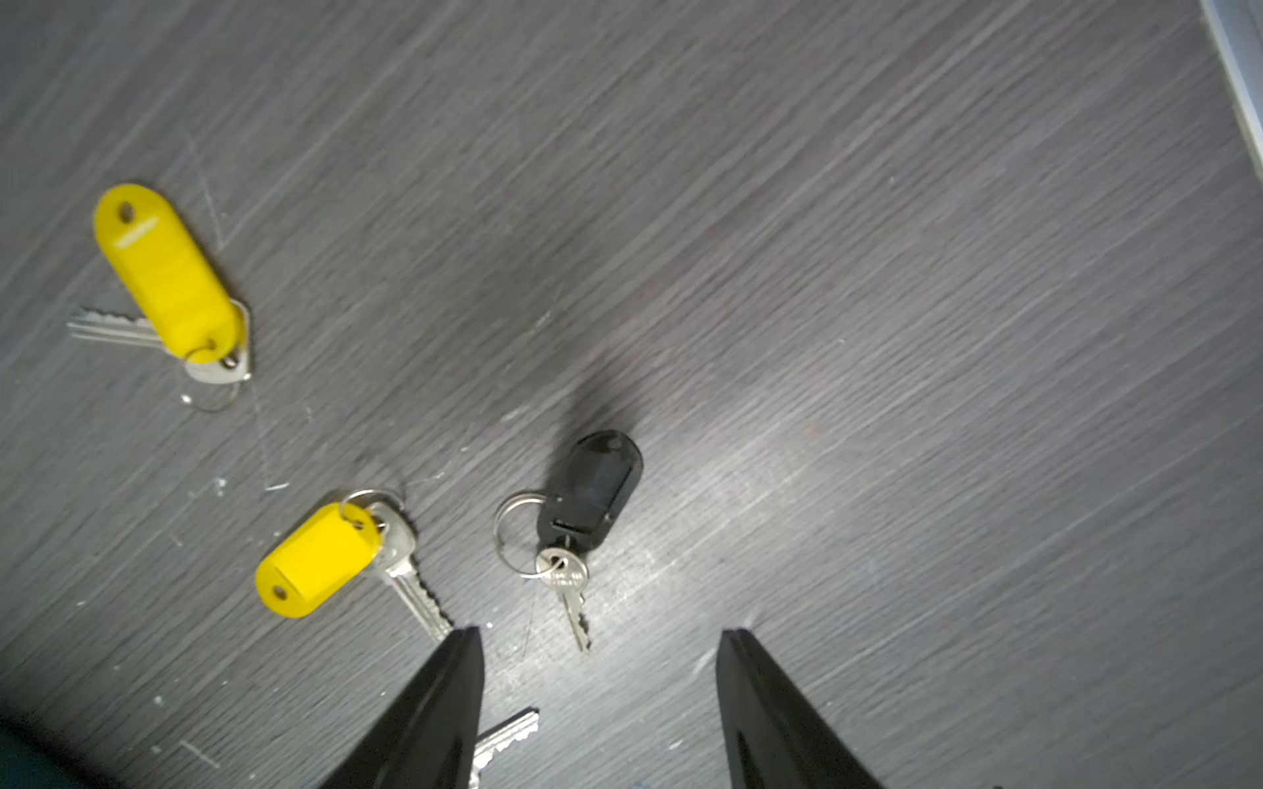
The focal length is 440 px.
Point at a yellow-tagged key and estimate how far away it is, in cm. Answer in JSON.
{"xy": [326, 551], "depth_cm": 14.3}
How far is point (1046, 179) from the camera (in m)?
0.122
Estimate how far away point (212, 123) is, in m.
0.120
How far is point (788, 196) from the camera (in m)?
0.123
